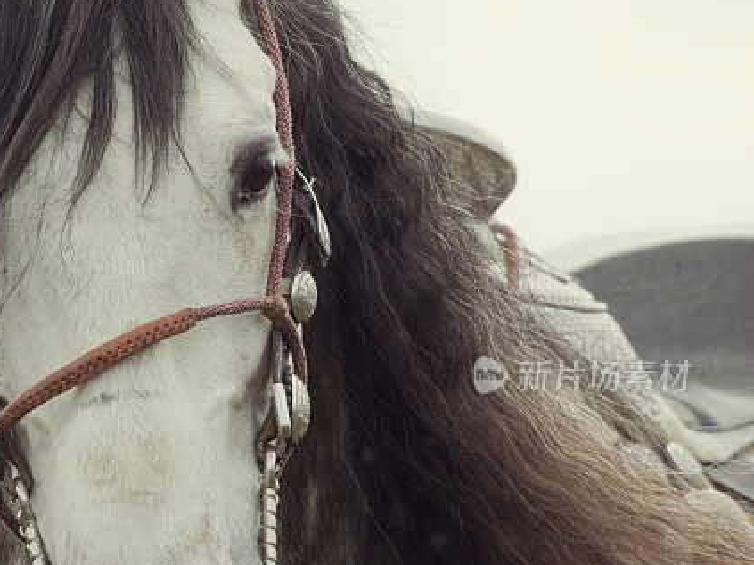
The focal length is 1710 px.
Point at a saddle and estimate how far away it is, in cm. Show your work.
Pixel: (642, 319)
Endpoints: (417, 109), (753, 430)
Size in pixels = √((753 − 417)² + (430 − 109)²) = 465 px
True size ≈ 38.0 cm
Depth = focal length × true size ÷ size in pixels = 1710 × 38.0 ÷ 465 = 139.7 cm
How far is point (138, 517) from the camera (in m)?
0.625
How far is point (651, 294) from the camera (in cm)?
147.7
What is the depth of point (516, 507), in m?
0.822
